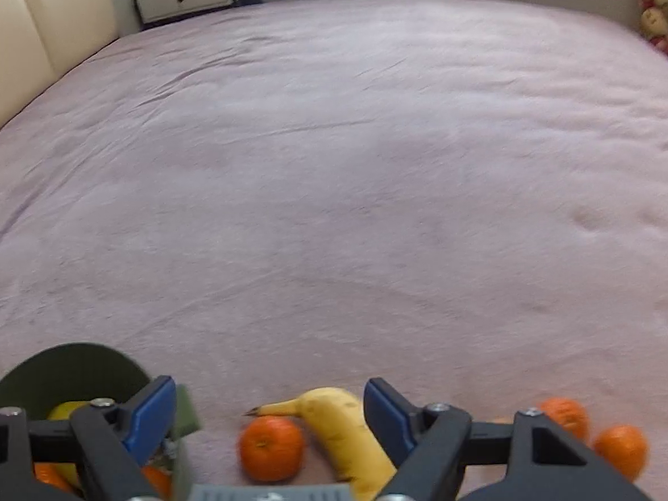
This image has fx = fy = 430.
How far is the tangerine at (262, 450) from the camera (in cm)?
28.5
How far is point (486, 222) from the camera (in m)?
0.39
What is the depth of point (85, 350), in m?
0.29
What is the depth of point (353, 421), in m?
0.27
